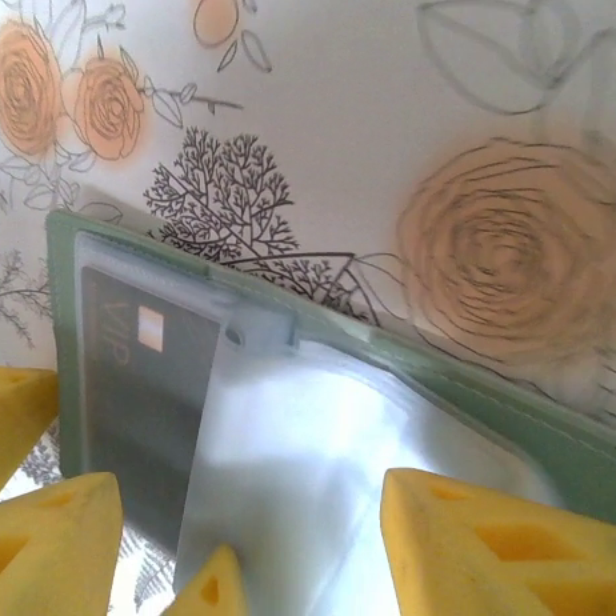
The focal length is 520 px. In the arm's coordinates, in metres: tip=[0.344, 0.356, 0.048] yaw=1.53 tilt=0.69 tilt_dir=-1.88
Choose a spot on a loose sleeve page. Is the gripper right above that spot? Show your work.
Loose sleeve page: at (322, 470)
Where the gripper would land: (329, 431)
Error right in the picture ≈ -0.002 m
Error up in the picture ≈ -0.011 m
Picture right, in the arm's axes = (cos(yaw), sin(yaw)) = (cos(1.53), sin(1.53)) = (0.041, 0.999)
Picture up, in the arm's axes = (-sin(yaw), cos(yaw)) = (-0.999, 0.041)
Move = error right · picture right + error up · picture up = -0.002 · (0.041, 0.999) + (-0.011) · (-0.999, 0.041) = (0.011, -0.002) m
New position = tip + move = (0.344, 0.356) + (0.011, -0.002) = (0.355, 0.354) m
Length of the move = √(0.011² + (-0.002)²) = 0.011 m
Lined up (within 0.02 m)? 0.011 < 0.02, so yes
